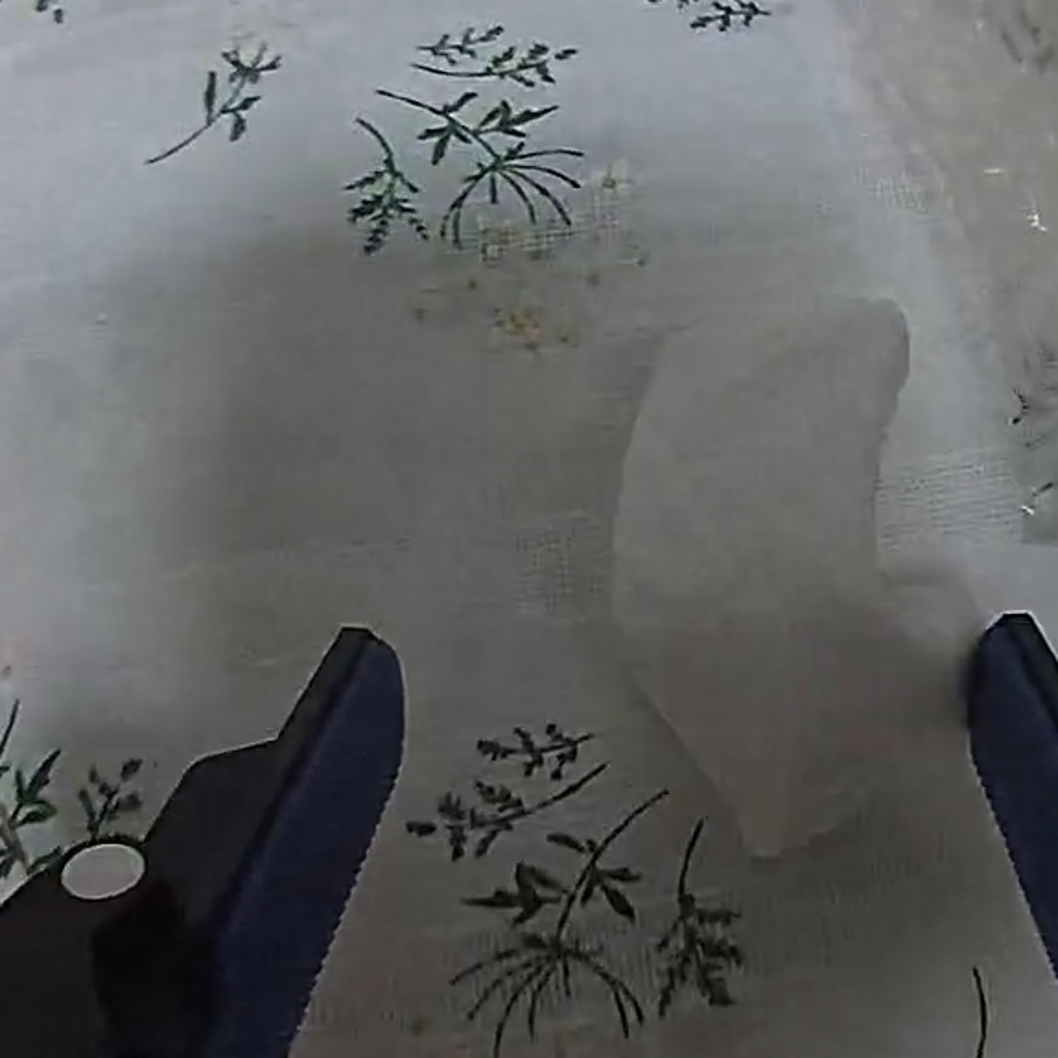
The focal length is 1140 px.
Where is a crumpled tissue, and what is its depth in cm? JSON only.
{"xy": [762, 568], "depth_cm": 14.9}
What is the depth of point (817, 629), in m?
0.146
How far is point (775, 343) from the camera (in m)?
0.163
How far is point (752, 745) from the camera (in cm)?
13.9
